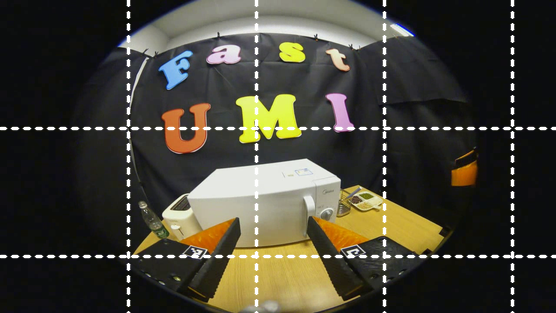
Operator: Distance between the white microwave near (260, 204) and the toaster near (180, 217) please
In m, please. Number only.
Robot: 0.260
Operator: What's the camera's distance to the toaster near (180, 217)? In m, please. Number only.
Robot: 0.301
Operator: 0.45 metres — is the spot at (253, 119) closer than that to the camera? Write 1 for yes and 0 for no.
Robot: 0
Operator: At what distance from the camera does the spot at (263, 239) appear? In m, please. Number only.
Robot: 0.334
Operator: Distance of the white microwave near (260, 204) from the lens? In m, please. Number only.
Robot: 0.300
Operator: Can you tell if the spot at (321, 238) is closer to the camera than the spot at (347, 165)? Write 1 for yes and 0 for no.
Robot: 1
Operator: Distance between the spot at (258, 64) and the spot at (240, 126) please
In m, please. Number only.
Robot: 0.465
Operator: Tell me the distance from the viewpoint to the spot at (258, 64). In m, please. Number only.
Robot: 0.661
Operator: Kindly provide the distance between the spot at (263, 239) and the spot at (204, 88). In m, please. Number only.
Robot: 0.850
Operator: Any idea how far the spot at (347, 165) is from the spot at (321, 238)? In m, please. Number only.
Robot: 0.838
